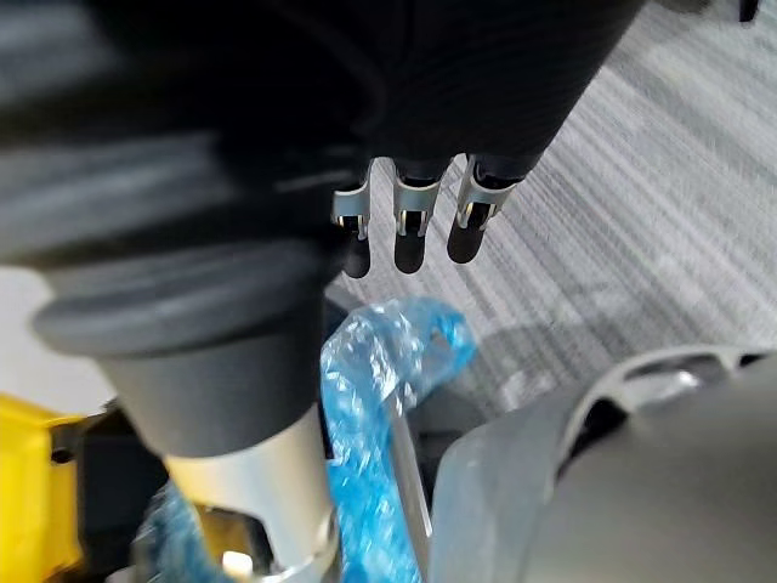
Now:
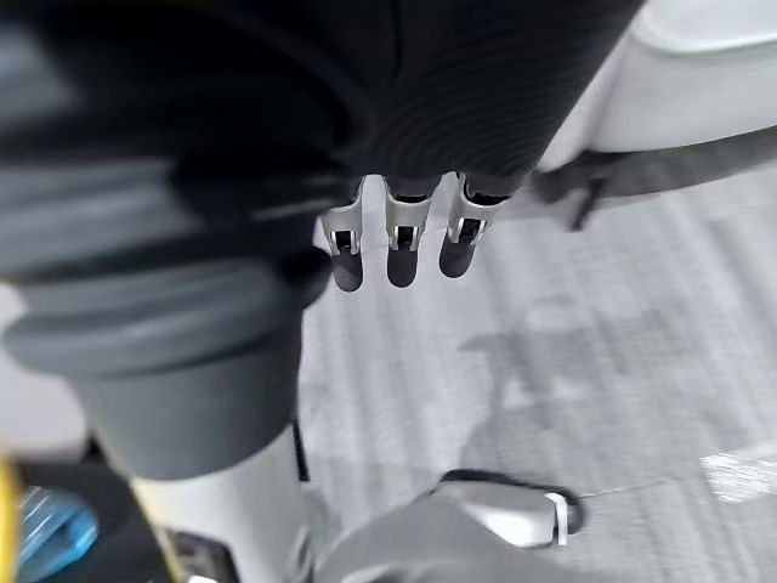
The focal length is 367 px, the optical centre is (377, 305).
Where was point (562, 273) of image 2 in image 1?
[725, 85]
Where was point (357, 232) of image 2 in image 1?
moved
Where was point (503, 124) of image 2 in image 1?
on the gripper
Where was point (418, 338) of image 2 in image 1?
[585, 214]
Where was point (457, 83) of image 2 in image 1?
on the gripper
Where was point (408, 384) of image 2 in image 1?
[597, 262]
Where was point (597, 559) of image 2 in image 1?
out of view
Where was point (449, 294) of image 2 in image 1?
[601, 158]
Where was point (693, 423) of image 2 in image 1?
out of view
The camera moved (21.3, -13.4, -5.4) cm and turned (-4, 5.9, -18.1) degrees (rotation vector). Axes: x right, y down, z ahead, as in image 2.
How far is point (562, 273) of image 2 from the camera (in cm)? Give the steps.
In image 1: (725, 85)
Lens distortion: too large to triangulate
Depth by eye ≈ 58.6 cm
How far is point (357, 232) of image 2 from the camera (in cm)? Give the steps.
In image 1: it moved, so can't triangulate
Depth by eye ≈ 14.9 cm
